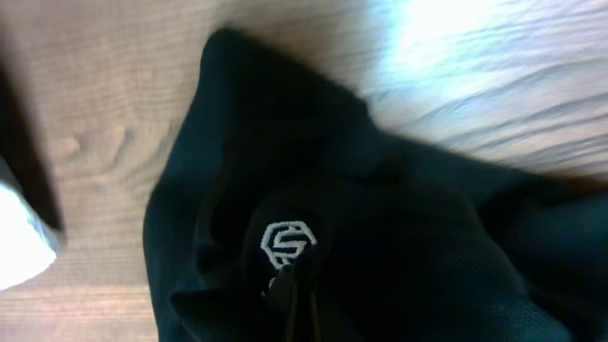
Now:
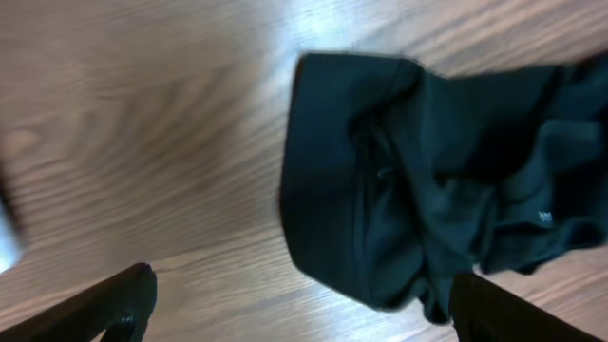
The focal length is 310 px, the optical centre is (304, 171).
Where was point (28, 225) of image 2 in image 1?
[67, 227]
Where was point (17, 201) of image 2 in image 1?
[60, 203]
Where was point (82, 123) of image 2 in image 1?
[123, 139]
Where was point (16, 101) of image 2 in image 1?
[63, 106]
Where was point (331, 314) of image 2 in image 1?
out of view
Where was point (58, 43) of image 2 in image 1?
[106, 51]
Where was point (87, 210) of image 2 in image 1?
[122, 224]
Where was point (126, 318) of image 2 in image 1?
on the gripper
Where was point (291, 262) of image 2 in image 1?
hidden
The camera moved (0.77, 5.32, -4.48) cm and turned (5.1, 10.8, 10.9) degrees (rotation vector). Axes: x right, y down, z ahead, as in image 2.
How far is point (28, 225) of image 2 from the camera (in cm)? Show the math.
Same point in image 1: (67, 227)
Lens distortion: small
Without the rotation = (67, 227) rotated by (-5.1, -10.8, -10.9) degrees = (-30, 330)
Parallax in y = 330 - 225 = 105 px
Pixels from centre = 330 - 171 = 159 px
Depth = (focal length * move down - pixels from centre * move ahead) / parallax = (310 * 5.32 - 159 * (-4.48)) / 105 = (1649.2 - (-712.32)) / 105 = 2361.52 / 105 = 22.5 cm
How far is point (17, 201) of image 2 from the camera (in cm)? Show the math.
Same point in image 1: (60, 203)
Lens distortion: small
Without the rotation = (60, 203) rotated by (-5.1, -10.8, -10.9) degrees = (-43, 303)
Parallax in y = 303 - 201 = 102 px
Pixels from centre = 303 - 171 = 132 px
Depth = (focal length * move down - pixels from centre * move ahead) / parallax = (310 * 5.32 - 132 * (-4.48)) / 102 = (1649.2 - (-591.36)) / 102 = 2240.56 / 102 = 22.0 cm
